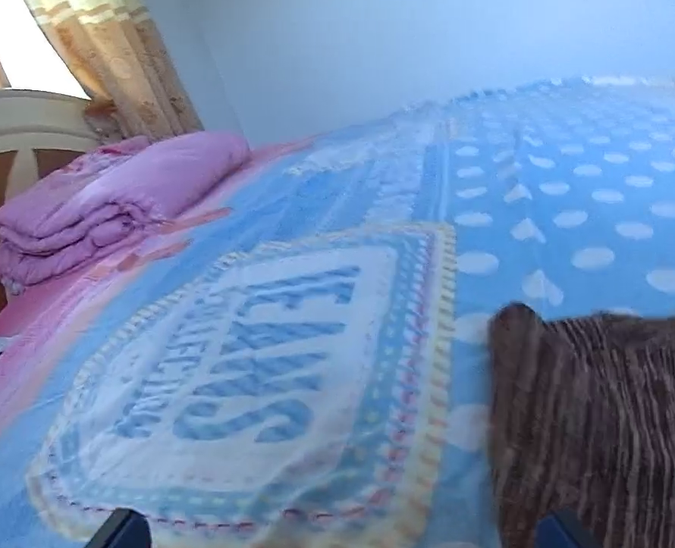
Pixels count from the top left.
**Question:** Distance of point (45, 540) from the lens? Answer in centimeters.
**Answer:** 18.8 centimeters

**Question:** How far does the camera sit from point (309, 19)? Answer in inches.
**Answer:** 75.3 inches

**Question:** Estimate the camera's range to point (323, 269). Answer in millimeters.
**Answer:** 367 millimeters

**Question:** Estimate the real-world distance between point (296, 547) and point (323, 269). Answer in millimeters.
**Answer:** 239 millimeters

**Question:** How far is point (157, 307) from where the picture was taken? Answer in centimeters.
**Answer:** 43.0 centimeters

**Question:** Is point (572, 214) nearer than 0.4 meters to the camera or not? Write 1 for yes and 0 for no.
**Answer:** 1

